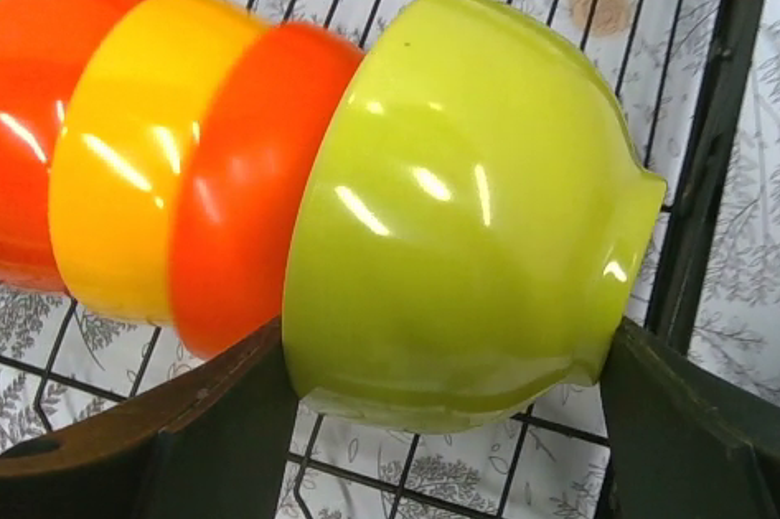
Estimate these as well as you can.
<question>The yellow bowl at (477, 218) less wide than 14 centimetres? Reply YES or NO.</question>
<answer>YES</answer>
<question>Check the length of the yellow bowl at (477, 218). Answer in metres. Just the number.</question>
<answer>0.091</answer>
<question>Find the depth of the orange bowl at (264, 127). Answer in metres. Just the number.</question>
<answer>0.159</answer>
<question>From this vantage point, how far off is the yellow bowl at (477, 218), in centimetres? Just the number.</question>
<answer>11.5</answer>
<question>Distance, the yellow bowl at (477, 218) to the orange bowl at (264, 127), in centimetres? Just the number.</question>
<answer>7.2</answer>
